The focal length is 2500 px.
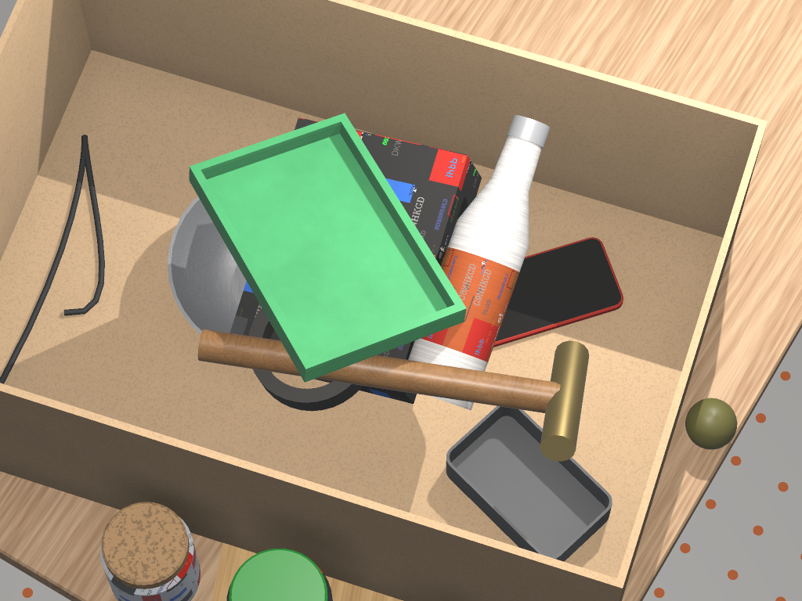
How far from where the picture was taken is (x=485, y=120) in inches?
83.07

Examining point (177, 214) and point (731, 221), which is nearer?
point (731, 221)

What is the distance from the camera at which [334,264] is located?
6.421 ft

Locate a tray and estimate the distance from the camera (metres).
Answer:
[326,246], 1.966 metres

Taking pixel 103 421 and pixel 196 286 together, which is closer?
pixel 103 421

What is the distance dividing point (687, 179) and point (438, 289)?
0.269m

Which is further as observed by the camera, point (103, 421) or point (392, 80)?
point (392, 80)

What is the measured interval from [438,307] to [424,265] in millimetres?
38

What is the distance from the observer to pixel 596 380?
6.934 ft

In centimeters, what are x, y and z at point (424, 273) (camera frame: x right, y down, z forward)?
(1.9, -2.1, 195.9)

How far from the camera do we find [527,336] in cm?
212.7

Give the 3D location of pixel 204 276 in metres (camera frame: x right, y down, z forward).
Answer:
(-0.168, -0.020, 2.135)

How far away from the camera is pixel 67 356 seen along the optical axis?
2125 mm

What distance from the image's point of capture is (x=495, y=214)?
1.947 m

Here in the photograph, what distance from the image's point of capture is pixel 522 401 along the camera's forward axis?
1.919 metres

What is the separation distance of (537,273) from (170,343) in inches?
12.56

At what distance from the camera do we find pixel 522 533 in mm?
2059

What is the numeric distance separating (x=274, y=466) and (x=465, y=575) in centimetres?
23.9
